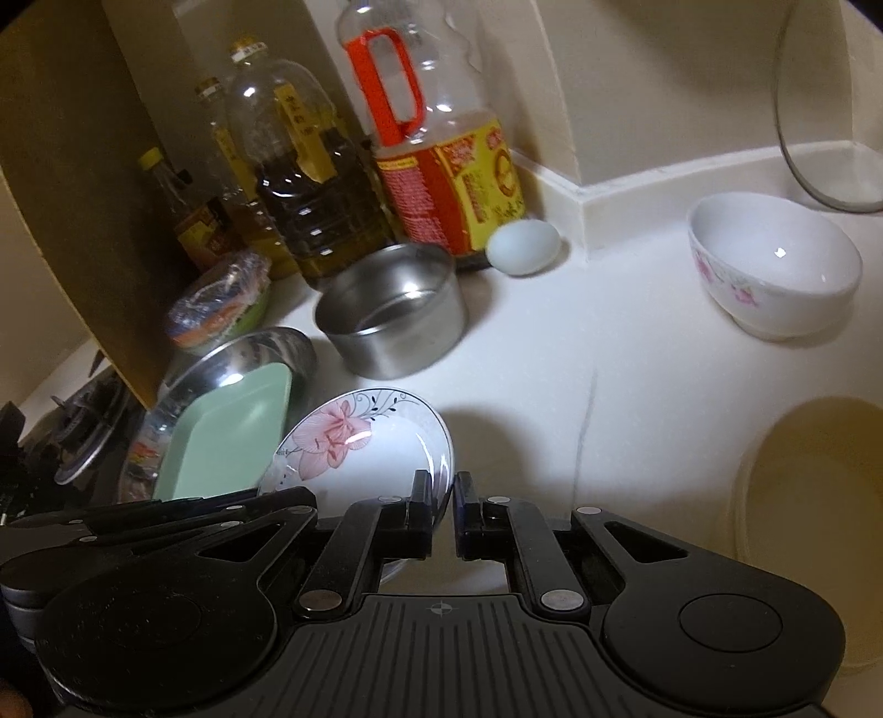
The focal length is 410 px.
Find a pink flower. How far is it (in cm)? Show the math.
Position in the image: (329, 440)
Endpoints: (310, 415), (342, 462)
Span in the image = √((342 - 310)² + (462 - 415)²) = 57 px
Actual span ≈ 2.7 cm
Depth = focal length · actual span / span in the image = 410 · 2.7 / 57 = 19.4 cm
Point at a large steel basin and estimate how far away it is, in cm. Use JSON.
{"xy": [243, 354], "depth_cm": 35.2}
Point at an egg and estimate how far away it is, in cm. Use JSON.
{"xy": [525, 246], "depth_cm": 31.1}
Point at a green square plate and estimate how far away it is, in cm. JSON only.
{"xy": [227, 442], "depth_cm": 31.1}
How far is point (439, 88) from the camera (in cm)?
26.7
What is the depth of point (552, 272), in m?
0.323
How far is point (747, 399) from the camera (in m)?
0.188
